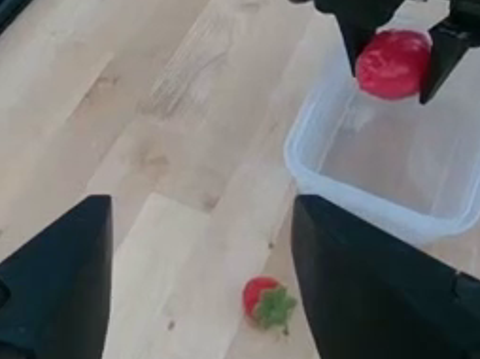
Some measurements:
<question>Judging by the image, how wide do you think the red fruit at pixel (x=394, y=61) is?
A) 21.5 centimeters
B) 4.4 centimeters
C) 2.0 centimeters
D) 9.8 centimeters</question>
<answer>B</answer>
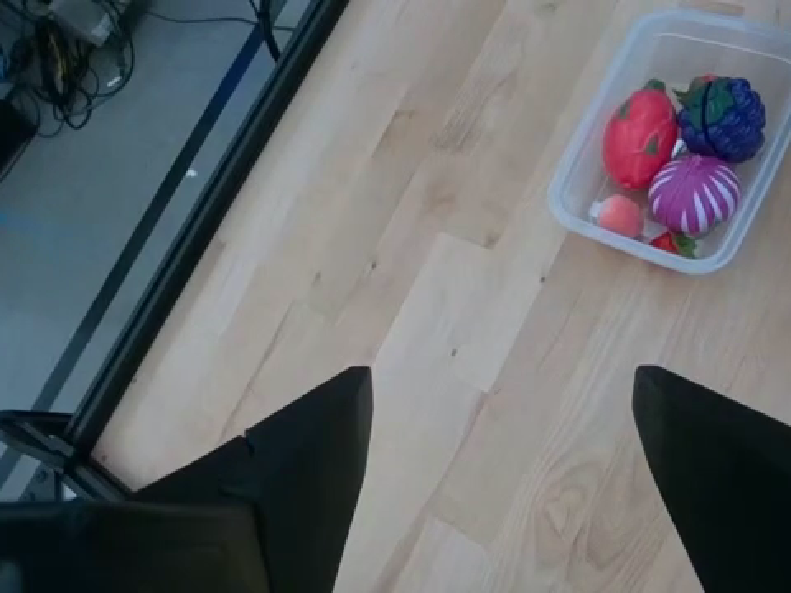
<question>Judging by the image, how wide do you think the dark purple spiky fruit at pixel (x=724, y=109) is?
A) 5.2 centimeters
B) 2.8 centimeters</question>
<answer>A</answer>
